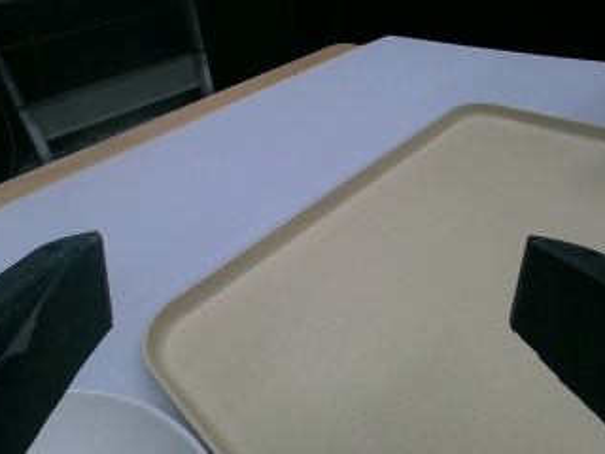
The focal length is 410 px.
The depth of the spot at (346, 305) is 236 mm.
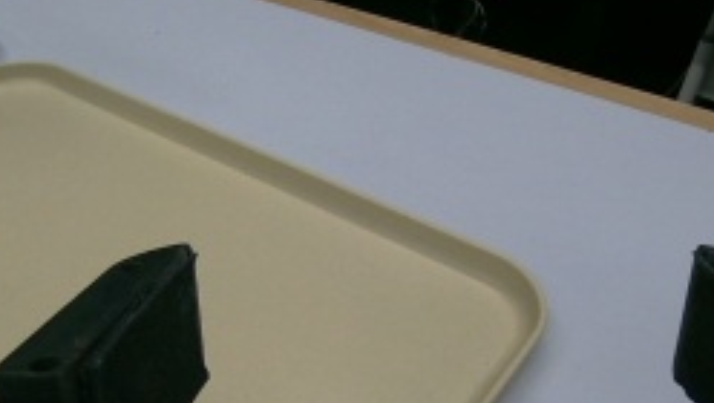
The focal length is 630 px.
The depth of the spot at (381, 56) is 493 mm.
